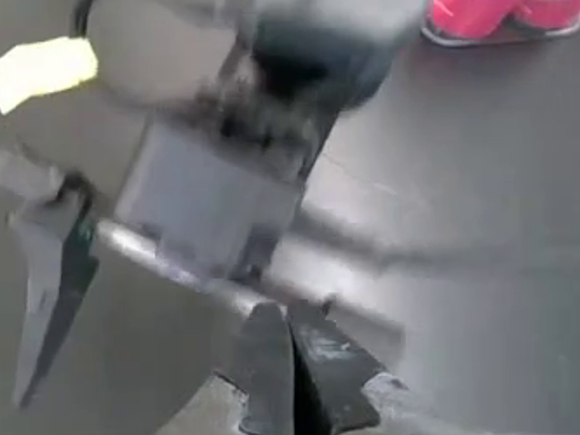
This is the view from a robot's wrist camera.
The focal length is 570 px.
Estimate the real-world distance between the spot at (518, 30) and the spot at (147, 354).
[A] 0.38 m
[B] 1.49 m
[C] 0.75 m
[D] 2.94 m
A
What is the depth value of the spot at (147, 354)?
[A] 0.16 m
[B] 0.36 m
B
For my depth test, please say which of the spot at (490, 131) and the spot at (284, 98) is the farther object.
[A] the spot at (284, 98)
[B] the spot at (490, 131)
B
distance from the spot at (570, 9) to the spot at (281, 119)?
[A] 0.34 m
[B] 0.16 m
A
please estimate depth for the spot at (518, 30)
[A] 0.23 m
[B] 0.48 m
B
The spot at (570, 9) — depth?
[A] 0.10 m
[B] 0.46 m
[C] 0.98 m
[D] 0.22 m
B
